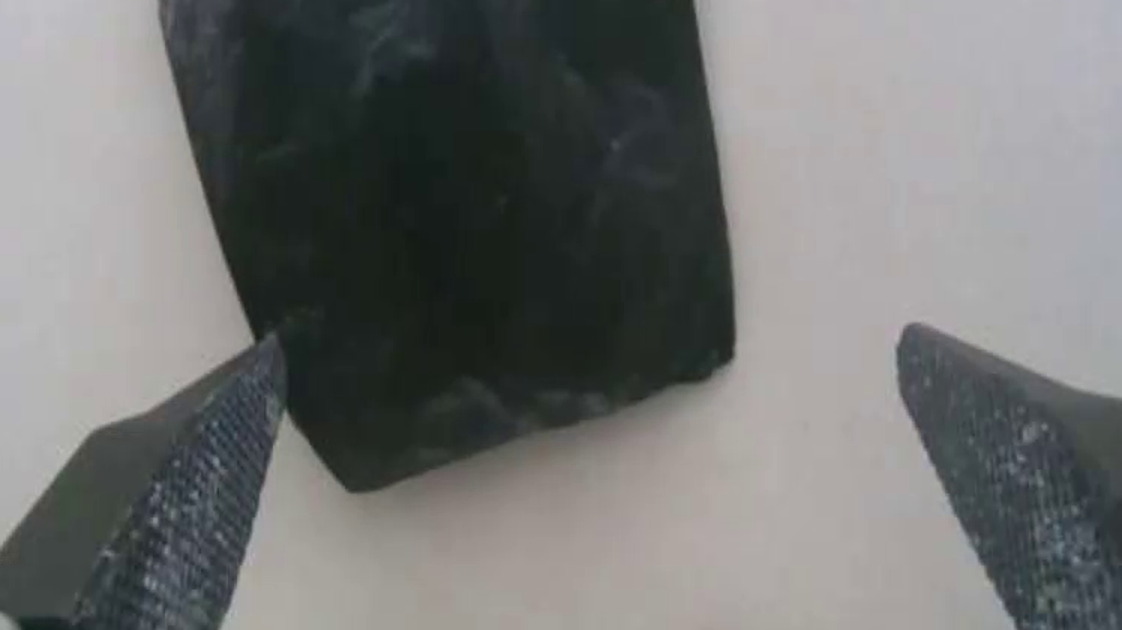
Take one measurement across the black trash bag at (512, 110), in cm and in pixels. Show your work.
True size ≈ 29.2 cm
Edge pixels: (195, 157), (704, 82)
Apparent size = √((704 - 195)² + (157 - 82)²) = 514 px
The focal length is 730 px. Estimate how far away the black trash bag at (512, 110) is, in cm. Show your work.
Depth = focal length × true size / apparent size = 730 × 29.2 / 514 = 41.5 cm
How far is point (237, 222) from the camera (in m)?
0.429
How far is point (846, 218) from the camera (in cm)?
43.2
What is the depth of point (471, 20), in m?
0.384
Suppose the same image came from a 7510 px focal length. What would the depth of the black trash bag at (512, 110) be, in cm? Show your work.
Depth = focal length × true size / apparent size = 7510 × 29.2 / 514 = 426.6 cm
